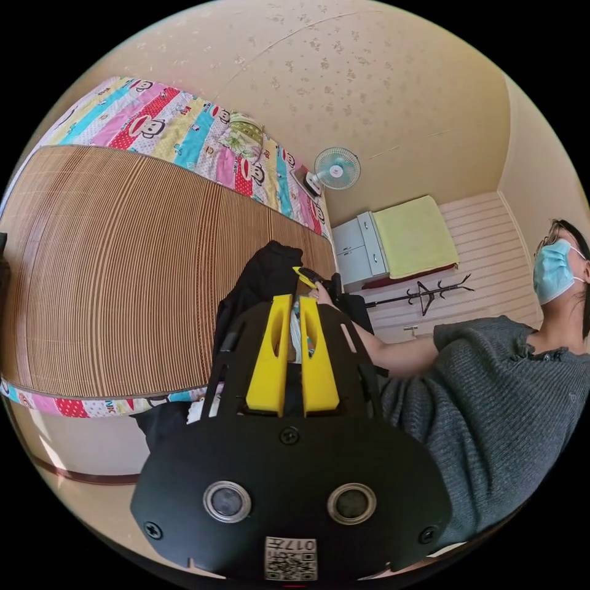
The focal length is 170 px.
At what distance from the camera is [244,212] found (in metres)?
0.709

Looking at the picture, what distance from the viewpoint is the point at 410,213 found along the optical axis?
178.7cm

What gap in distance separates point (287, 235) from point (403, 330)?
2.052 metres

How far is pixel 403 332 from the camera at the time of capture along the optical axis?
6.846ft

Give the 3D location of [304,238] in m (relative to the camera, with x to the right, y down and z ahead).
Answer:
(0.046, -0.385, 1.039)

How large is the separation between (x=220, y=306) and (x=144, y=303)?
242mm

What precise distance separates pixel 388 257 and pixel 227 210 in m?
1.945

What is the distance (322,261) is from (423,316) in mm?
1740

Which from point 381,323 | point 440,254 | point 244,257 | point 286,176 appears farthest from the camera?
point 381,323

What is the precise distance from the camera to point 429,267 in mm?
1682

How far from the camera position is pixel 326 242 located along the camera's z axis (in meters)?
1.248

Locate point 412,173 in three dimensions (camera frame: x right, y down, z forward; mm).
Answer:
(1264, -1388, 1345)

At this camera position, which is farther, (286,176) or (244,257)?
(286,176)

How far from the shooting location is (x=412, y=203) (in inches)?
69.32

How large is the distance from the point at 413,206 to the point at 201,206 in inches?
94.18

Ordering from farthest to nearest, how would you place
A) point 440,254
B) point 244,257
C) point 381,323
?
point 381,323 → point 440,254 → point 244,257

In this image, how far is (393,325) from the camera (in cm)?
215.9

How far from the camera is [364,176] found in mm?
1480

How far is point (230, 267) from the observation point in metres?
0.609

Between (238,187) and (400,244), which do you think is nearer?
(238,187)

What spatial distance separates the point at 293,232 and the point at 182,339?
80.1 centimetres

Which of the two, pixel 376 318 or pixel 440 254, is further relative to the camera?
pixel 376 318

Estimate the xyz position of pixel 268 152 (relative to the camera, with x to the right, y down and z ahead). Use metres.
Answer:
(-0.200, -1.045, 0.951)
